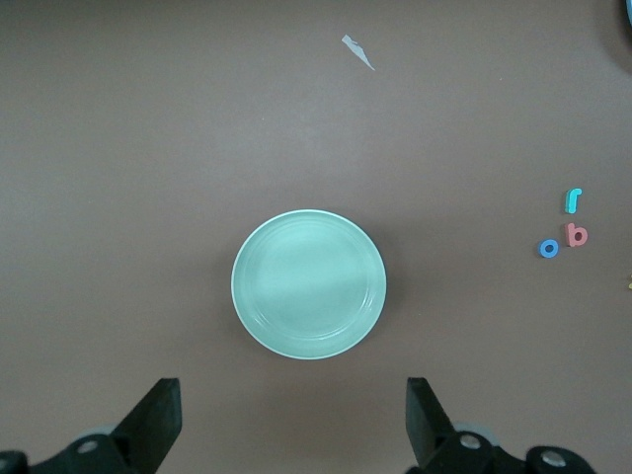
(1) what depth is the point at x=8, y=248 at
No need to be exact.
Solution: 504mm
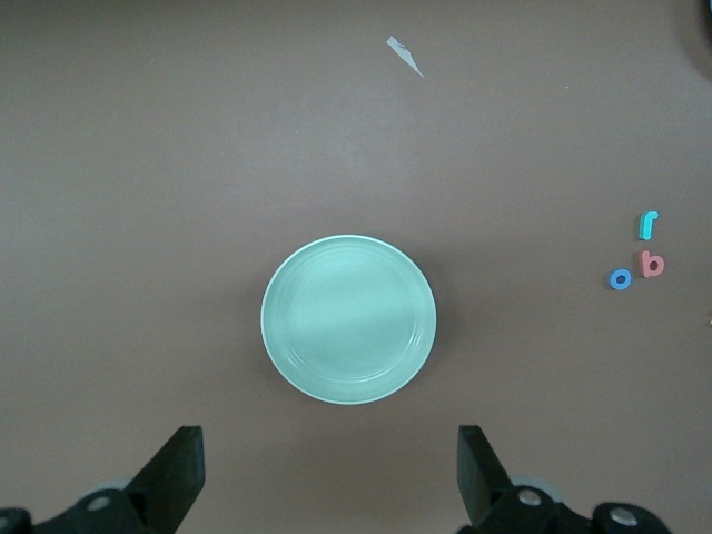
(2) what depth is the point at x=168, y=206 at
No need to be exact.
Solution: 491mm
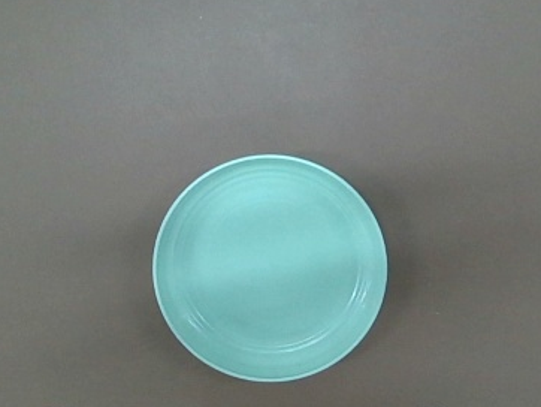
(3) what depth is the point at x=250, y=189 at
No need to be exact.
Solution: 500mm
